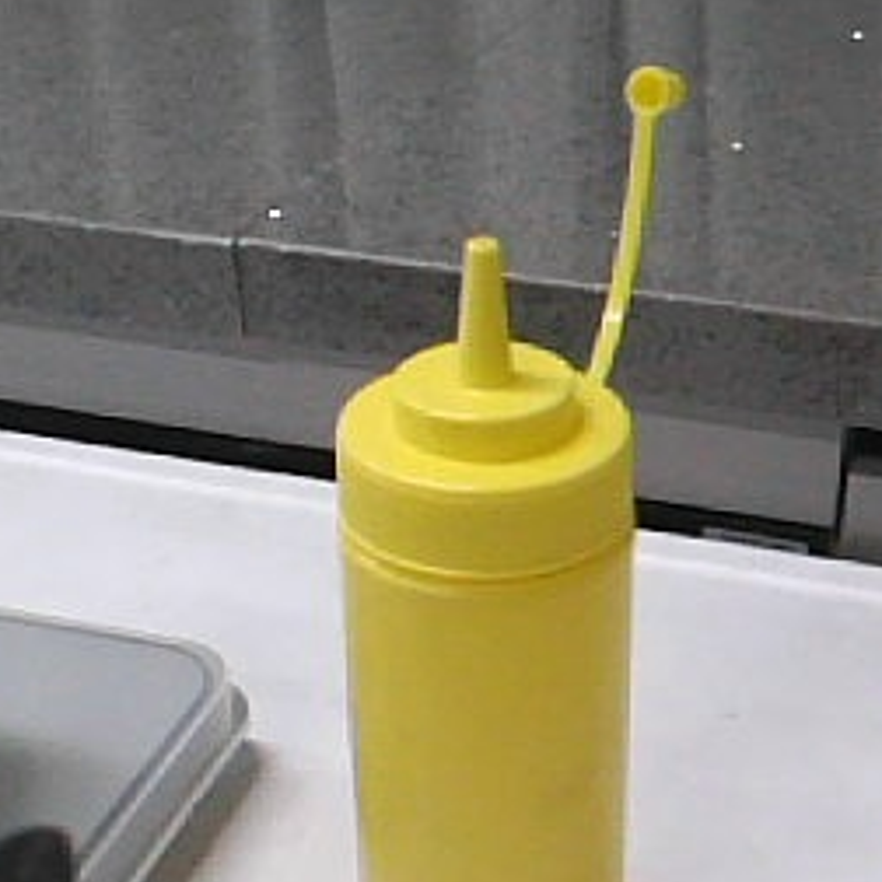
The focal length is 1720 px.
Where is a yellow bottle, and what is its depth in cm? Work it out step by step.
Position in the image: (488, 449)
Edge pixels: (349, 603), (629, 613)
Size in pixels = sqrt((629 - 349)^2 + (613 - 603)^2) = 280 px
Actual size ≈ 5.8 cm
Depth = focal length * actual size / size in pixels = 1720 * 5.8 / 280 = 35.6 cm
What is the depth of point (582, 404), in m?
0.363
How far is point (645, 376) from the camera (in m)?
0.595
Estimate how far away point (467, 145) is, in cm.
71.5
